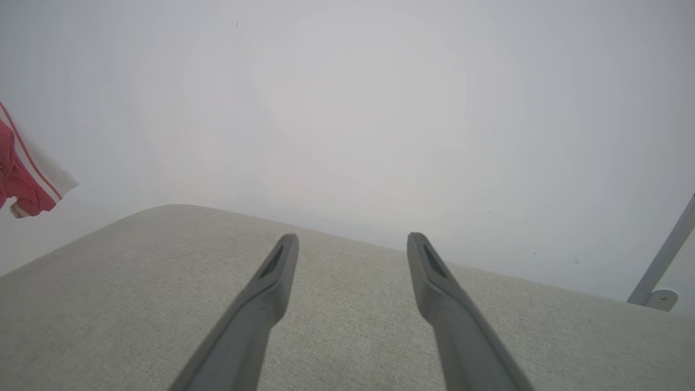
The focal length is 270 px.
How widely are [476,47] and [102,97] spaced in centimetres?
96.5

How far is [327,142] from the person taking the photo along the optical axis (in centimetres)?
55.1

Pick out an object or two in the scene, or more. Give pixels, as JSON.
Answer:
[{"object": "grey metal leg", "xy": [659, 260]}, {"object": "garment", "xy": [24, 174]}]

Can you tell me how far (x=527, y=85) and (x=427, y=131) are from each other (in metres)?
0.155

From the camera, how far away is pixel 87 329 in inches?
11.51

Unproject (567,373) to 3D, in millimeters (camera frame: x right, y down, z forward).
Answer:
(204, 165, 237)

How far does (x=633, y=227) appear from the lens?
1.338 feet

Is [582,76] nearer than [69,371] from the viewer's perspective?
No

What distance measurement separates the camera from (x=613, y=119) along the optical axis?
14.19 inches

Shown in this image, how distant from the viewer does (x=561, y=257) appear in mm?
472

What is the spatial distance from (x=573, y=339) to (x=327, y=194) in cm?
46.3

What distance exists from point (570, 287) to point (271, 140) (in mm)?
662

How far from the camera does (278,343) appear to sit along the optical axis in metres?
0.269

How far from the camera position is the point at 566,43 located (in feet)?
1.137

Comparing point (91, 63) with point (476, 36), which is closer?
point (476, 36)

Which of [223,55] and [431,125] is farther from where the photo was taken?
[223,55]

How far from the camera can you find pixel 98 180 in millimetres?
878

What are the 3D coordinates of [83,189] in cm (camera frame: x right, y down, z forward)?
(-83.6, -1.4, 83.0)
